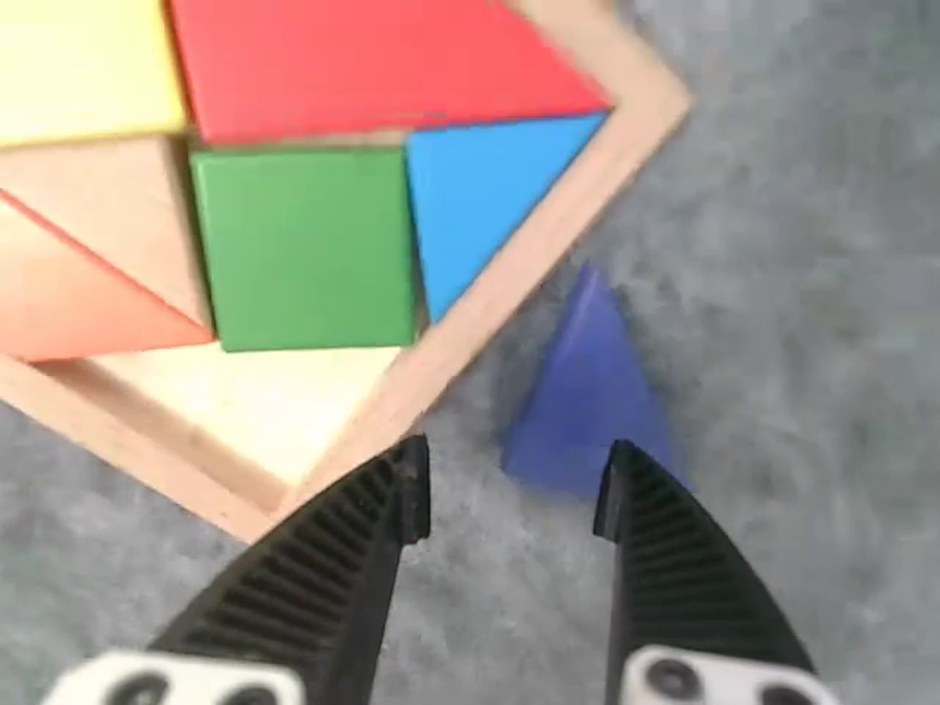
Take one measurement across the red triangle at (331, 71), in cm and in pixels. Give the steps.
Real size: about 6.4 cm
Endpoints: (184, 71), (576, 71)
Size in pixels = 576 - 184 = 392 px
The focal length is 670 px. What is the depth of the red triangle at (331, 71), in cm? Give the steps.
Depth = focal length * real size / size in pixels = 670 * 6.4 / 392 = 10.9 cm
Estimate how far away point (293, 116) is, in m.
0.11
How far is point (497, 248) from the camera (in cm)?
12.4
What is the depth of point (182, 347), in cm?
13.1
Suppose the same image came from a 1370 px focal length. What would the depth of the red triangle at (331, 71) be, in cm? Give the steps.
Depth = focal length * real size / size in pixels = 1370 * 6.4 / 392 = 22.4 cm
